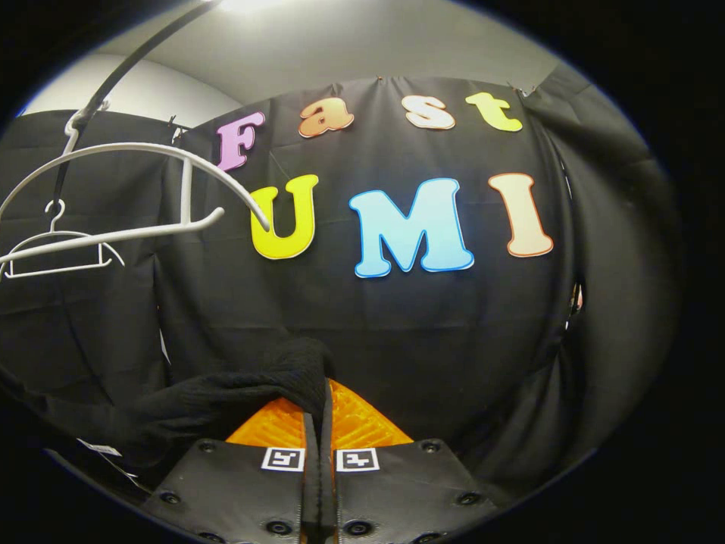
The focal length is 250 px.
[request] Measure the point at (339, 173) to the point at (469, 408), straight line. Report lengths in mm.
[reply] Somewhere around 996 mm.
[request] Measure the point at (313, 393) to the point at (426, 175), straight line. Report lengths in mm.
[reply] Somewhere around 760 mm.
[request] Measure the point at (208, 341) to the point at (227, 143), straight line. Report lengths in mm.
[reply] Somewhere around 1007 mm.
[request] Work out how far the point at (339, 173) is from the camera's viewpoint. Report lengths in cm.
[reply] 75.2 cm.
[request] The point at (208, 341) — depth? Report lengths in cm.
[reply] That's 77.1 cm.
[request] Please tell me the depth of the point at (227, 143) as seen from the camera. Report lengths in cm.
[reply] Looks like 83.6 cm.
